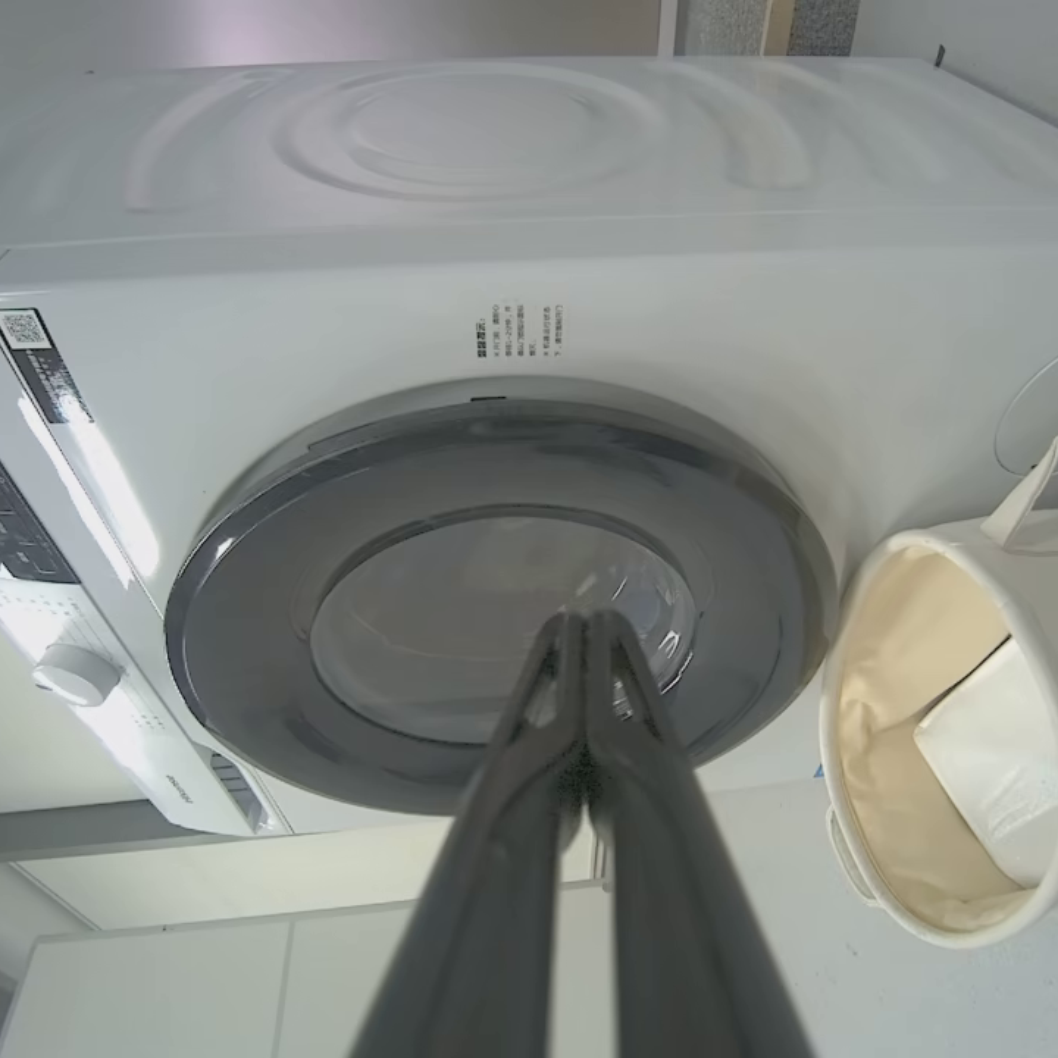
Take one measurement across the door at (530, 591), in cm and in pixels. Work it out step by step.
True span ≈ 43.8 cm
Endpoints: (172, 667), (815, 531)
Apparent span = √((815 − 172)² + (667 − 531)²) = 657 px
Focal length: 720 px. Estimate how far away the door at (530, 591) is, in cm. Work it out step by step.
Depth = focal length × true span ÷ apparent span = 720 × 43.8 ÷ 657 = 48.0 cm
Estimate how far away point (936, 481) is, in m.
0.51
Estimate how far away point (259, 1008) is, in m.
1.36
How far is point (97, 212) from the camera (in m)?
0.40
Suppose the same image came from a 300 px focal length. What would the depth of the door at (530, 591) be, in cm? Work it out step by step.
Depth = focal length × true span ÷ apparent span = 300 × 43.8 ÷ 657 = 20.0 cm
